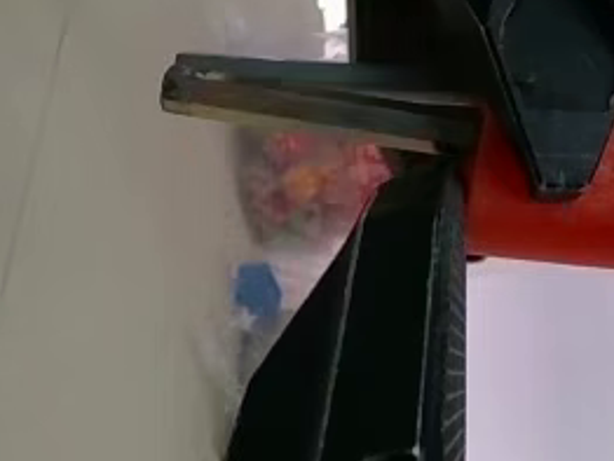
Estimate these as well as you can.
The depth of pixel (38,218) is 396 millimeters.
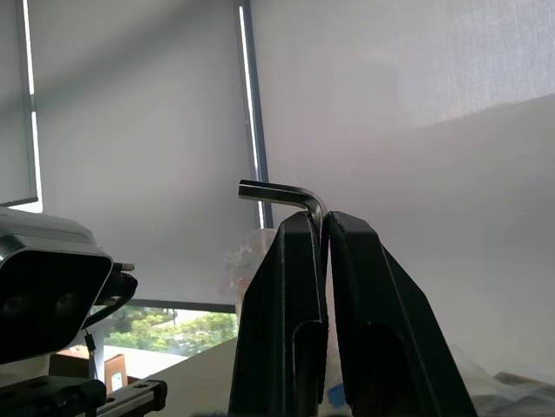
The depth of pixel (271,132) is 798 millimeters.
